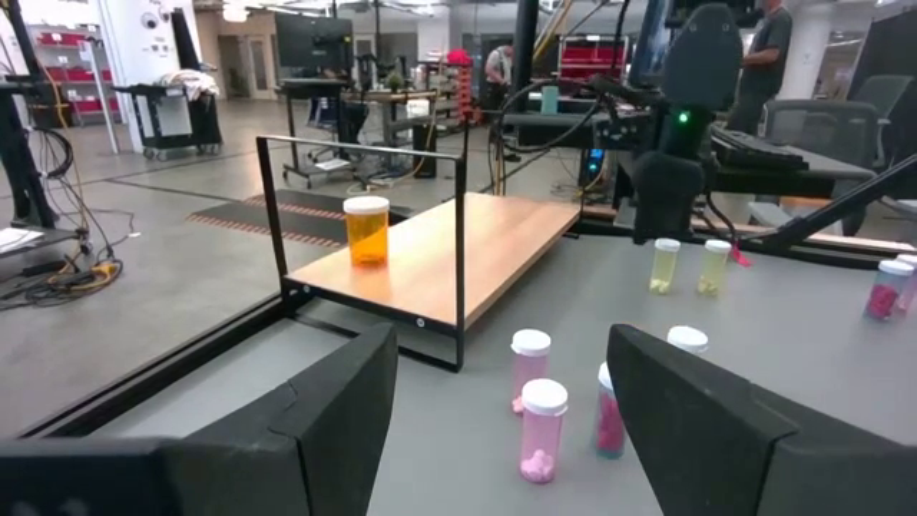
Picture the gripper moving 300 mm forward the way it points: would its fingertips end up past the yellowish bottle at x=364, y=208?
nope

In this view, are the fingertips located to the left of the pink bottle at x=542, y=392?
yep

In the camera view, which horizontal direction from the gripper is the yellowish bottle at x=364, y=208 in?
left

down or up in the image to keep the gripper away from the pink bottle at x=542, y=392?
up

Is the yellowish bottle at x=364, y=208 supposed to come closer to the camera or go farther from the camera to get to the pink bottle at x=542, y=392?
closer

